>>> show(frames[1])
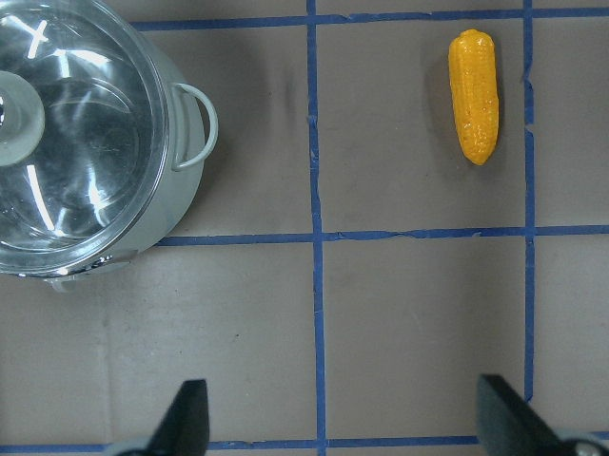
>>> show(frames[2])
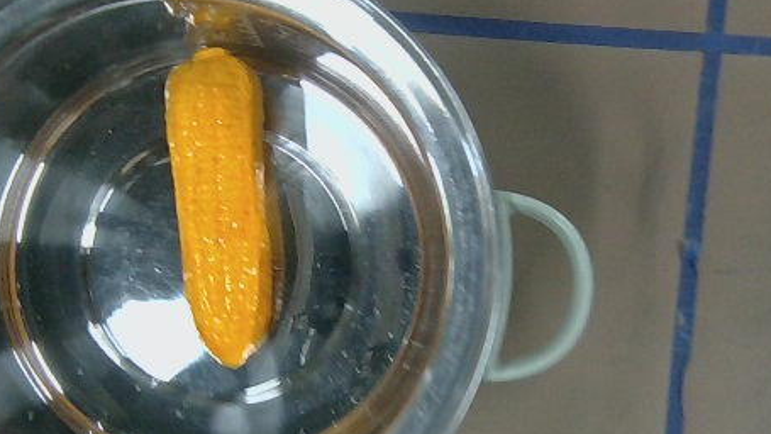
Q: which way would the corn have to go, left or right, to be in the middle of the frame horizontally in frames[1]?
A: Left.
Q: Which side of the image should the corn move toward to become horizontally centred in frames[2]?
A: Right.
